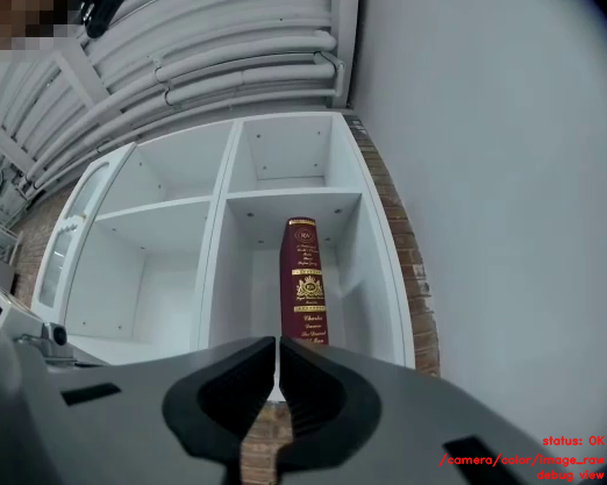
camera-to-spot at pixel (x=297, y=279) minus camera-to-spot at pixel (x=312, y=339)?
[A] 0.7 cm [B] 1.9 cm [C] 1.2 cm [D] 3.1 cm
[D] 3.1 cm
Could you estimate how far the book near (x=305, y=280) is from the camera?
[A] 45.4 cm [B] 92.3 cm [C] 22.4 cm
[C] 22.4 cm
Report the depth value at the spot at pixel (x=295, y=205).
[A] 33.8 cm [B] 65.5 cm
[A] 33.8 cm
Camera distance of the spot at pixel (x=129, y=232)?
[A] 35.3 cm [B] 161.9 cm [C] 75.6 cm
[A] 35.3 cm
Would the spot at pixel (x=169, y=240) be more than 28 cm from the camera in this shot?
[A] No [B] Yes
[B] Yes
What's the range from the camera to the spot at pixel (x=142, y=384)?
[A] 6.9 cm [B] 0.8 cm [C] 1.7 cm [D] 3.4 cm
[D] 3.4 cm
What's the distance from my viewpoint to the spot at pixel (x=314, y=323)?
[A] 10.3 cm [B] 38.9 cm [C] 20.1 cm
[C] 20.1 cm
